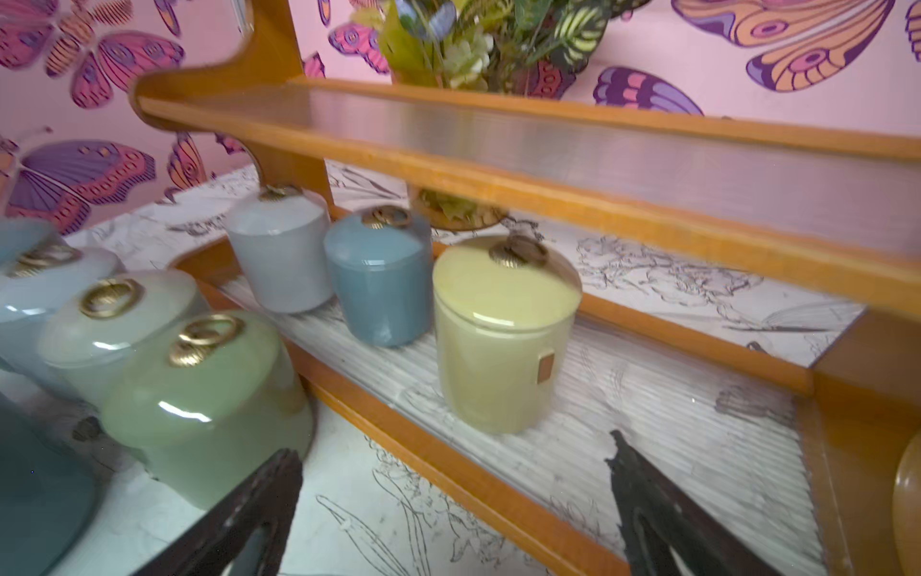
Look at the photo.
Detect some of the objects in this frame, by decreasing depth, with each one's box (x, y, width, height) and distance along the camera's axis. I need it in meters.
- potted flower plant: [352, 0, 297, 230], 0.375 m
- white ceramic jar: [225, 186, 108, 127], 0.235 m
- light blue ceramic jar: [324, 205, 109, 142], 0.210 m
- white ceramic jar: [37, 270, 173, 137], 0.166 m
- yellow ceramic jar: [433, 236, 149, 197], 0.155 m
- green ceramic jar: [101, 311, 213, 199], 0.141 m

